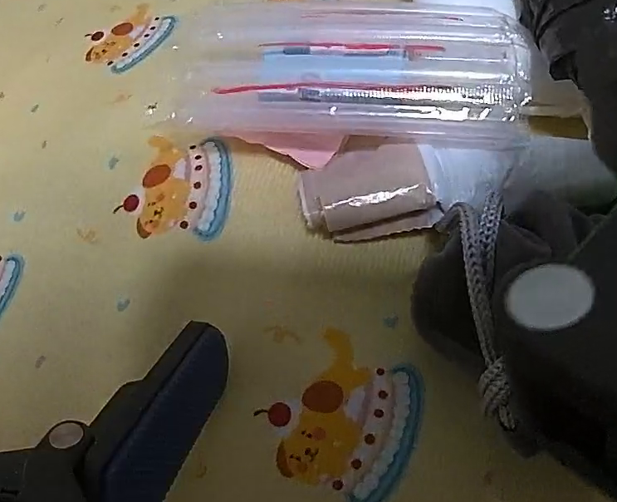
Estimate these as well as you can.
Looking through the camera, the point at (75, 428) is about 8.0 cm away.
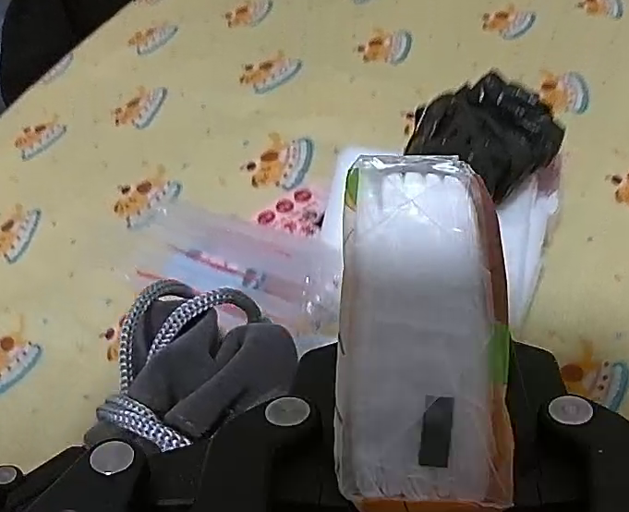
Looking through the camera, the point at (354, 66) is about 33.9 cm away.
